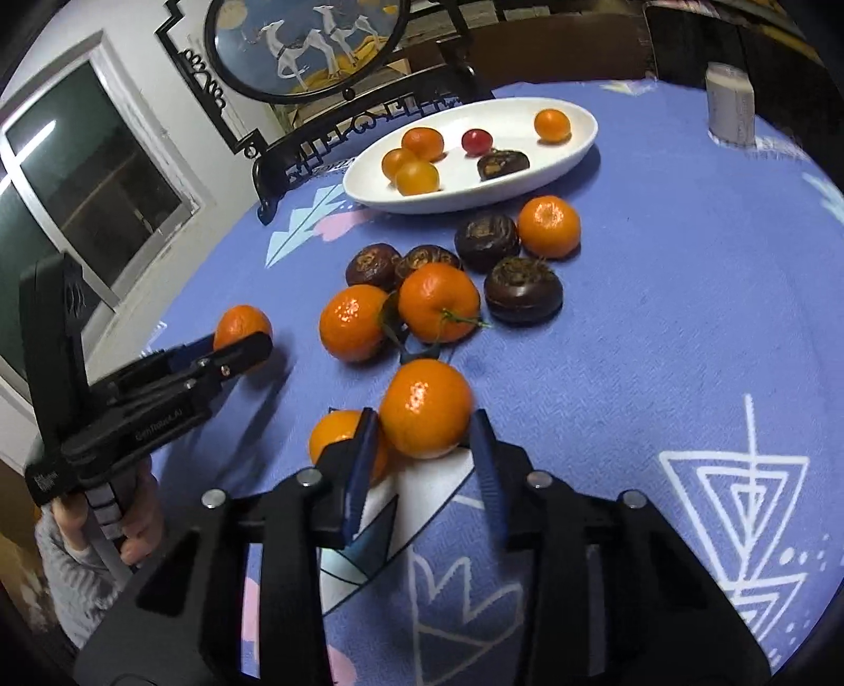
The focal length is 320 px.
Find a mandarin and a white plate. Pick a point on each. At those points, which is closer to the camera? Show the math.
Mandarin: at (426, 406), depth ≈ 11.7 cm
White plate: at (508, 117), depth ≈ 31.3 cm
Compare the depths: 11.7 < 31.3
Closer: mandarin
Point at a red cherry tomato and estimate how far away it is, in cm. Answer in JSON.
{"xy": [476, 141], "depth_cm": 27.1}
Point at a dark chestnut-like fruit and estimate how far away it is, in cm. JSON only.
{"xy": [523, 291], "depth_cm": 14.6}
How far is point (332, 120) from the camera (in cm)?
39.5
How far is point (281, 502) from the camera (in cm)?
6.7
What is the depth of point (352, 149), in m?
0.445
